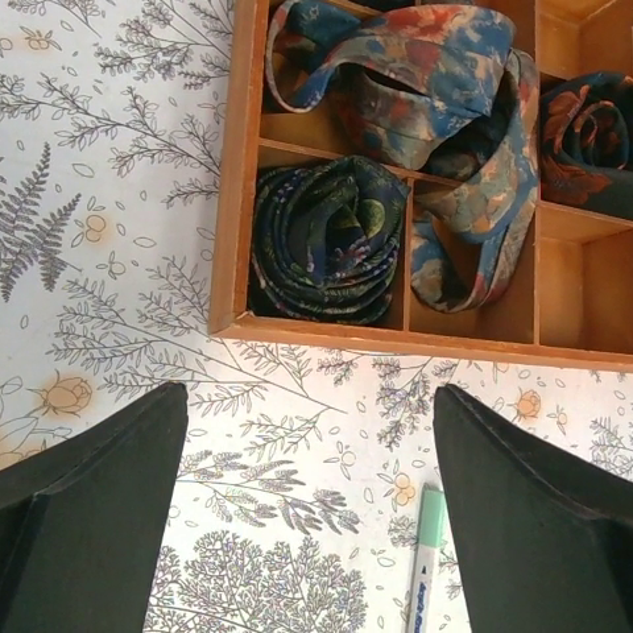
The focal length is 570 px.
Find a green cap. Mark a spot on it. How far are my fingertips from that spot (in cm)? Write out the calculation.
Where the fingertips would meet: at (309, 396), depth: about 14.9 cm
Green cap: at (430, 524), depth: about 32.3 cm
Ahead = object depth - fingertip depth = 32.3 - 14.9 = 17.4 cm
Right of the fingertips: about 6.6 cm
Down from the fingertips: about 9.6 cm
Total distance = sqrt(ahead^2 + right^2 + down^2) = sqrt(17.4^2 + 6.6^2 + 9.6^2) = 20.9 cm
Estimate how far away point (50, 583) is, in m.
0.075
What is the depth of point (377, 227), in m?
0.259
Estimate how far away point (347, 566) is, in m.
0.308
